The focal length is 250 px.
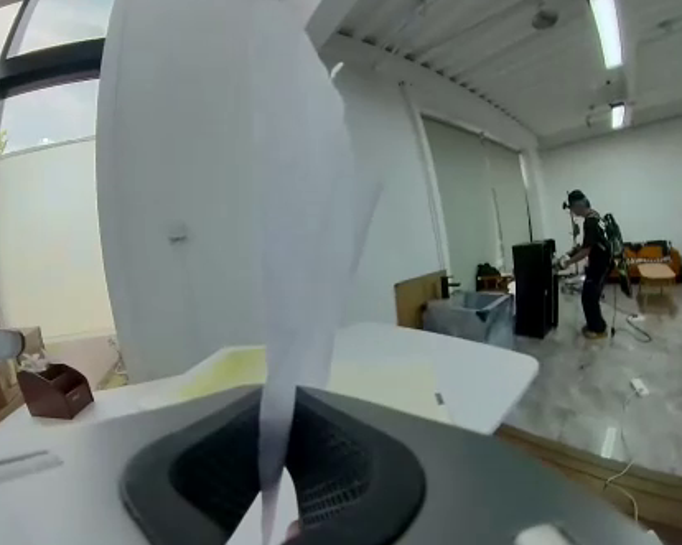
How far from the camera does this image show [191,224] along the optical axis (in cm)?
106.0

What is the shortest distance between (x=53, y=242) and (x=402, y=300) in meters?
2.343

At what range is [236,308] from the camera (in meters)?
1.195

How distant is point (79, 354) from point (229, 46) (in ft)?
7.037

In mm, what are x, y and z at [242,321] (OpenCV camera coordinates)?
(-502, 264, 1214)

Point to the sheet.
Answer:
(279,177)

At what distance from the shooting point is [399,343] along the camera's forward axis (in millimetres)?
709

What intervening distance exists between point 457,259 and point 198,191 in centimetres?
252.5

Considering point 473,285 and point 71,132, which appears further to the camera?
point 473,285

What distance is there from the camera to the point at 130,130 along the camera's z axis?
0.850m

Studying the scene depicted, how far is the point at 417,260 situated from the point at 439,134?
5.346 feet

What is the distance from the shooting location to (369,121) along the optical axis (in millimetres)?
1730

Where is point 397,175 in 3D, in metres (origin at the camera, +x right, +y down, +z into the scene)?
(0.456, -0.741, 1.875)

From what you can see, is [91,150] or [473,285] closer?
[91,150]

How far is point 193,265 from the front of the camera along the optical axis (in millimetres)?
1068

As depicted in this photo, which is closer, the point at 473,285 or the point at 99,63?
the point at 99,63

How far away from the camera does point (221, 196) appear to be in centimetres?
114.0

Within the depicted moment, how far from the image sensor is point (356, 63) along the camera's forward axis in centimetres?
162.1
